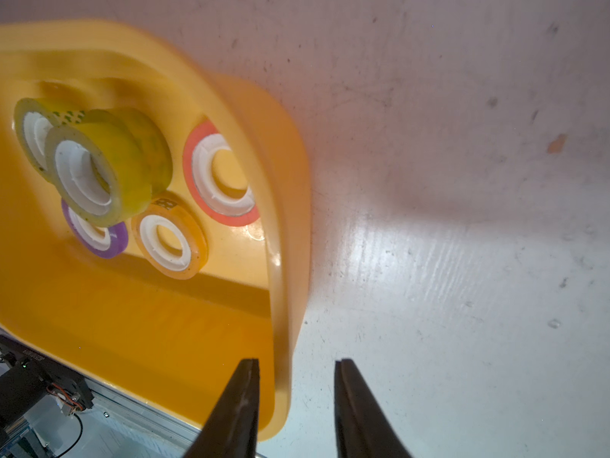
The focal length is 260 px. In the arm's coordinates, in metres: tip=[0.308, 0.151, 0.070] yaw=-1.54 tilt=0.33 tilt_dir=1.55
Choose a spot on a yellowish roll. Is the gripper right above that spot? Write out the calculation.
Yellowish roll: at (40, 115)
Spot straight below the gripper: (340, 277)
Offset right in the picture ~ -0.171 m
Offset up in the picture ~ 0.078 m
Picture right, in the arm's axes = (cos(yaw), sin(yaw)) = (cos(-1.54), sin(-1.54)) = (0.031, -1.000)
Picture up, in the arm's axes = (-sin(yaw), cos(yaw)) = (1.000, 0.031)
Move = offset right * picture right + offset up * picture up = -0.171 * (0.031, -1.000) + 0.078 * (1.000, 0.031) = (0.073, 0.173) m
New position = tip + move = (0.308, 0.151) + (0.073, 0.173) = (0.381, 0.324) m
Length of the move = sqrt(0.073**2 + 0.173**2) = 0.188 m
Lined up (within 0.02 m)? 0.188 >= 0.02, so no
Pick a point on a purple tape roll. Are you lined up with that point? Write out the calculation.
Purple tape roll: at (106, 245)
Spot straight below the gripper: (340, 277)
Offset right in the picture ~ -0.178 m
Offset up in the picture ~ -0.009 m, ignoring height (the point only appears above the landing spot because of the viewpoint)
Picture right, in the arm's axes = (cos(yaw), sin(yaw)) = (cos(-1.54), sin(-1.54)) = (0.031, -1.000)
Picture up, in the arm's axes = (-sin(yaw), cos(yaw)) = (1.000, 0.031)
Move = offset right * picture right + offset up * picture up = -0.178 * (0.031, -1.000) + (-0.009) * (1.000, 0.031) = (-0.015, 0.178) m
New position = tip + move = (0.308, 0.151) + (-0.015, 0.178) = (0.293, 0.329) m
Length of the move = sqrt((-0.015)**2 + 0.178**2) = 0.179 m
Lined up (within 0.02 m)? 0.179 >= 0.02, so no
